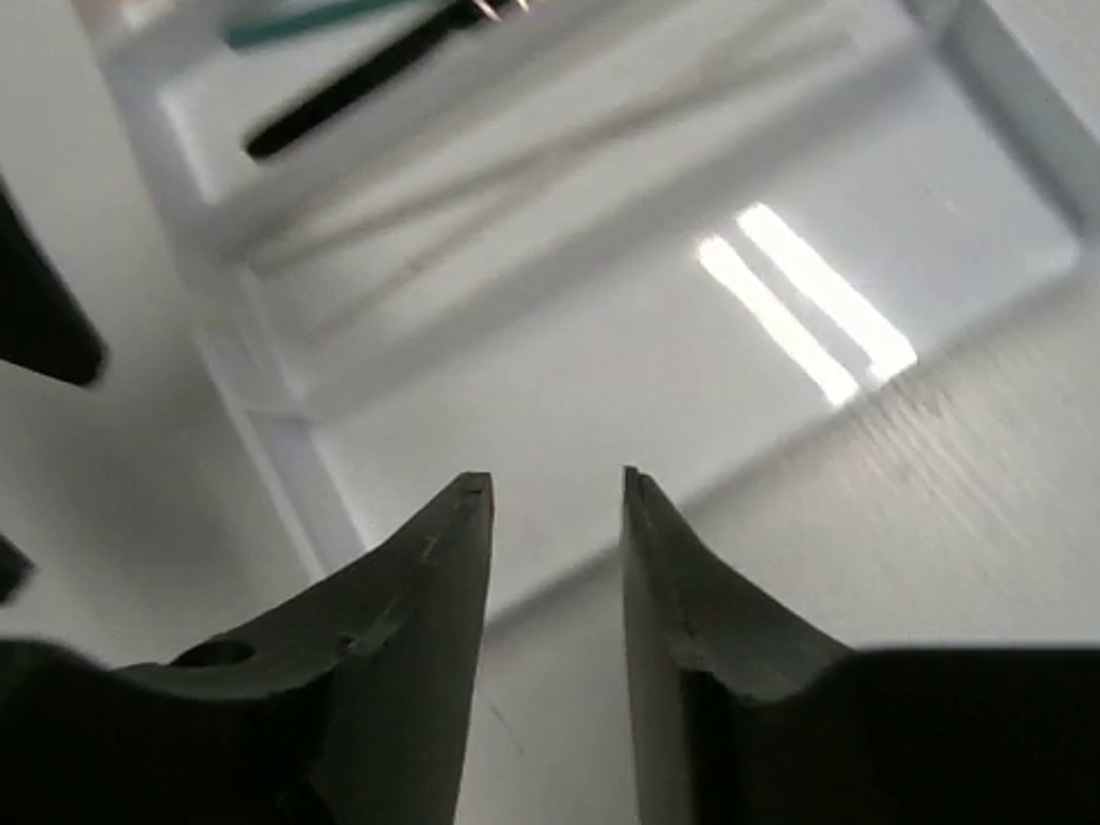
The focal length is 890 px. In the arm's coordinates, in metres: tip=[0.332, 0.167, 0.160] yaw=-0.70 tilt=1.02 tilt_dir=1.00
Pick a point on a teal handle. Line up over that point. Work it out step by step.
Teal handle: at (283, 25)
Spot straight below the gripper: (661, 497)
Error right in the image ≈ -0.148 m
Error up in the image ≈ 0.181 m
Image right, in the arm's axes = (cos(yaw), sin(yaw)) = (cos(-0.70), sin(-0.70)) = (0.765, -0.644)
Image up, in the arm's axes = (-sin(yaw), cos(yaw)) = (0.644, 0.765)
Move = error right × image right + error up × image up = -0.148 × (0.765, -0.644) + 0.181 × (0.644, 0.765) = (0.003, 0.234) m
New position = tip + move = (0.332, 0.167) + (0.003, 0.234) = (0.335, 0.401) m
Length of the move = √(0.003² + 0.234²) = 0.234 m
Lined up before moving (within 0.02 m)? 0.234 ≥ 0.02, so no
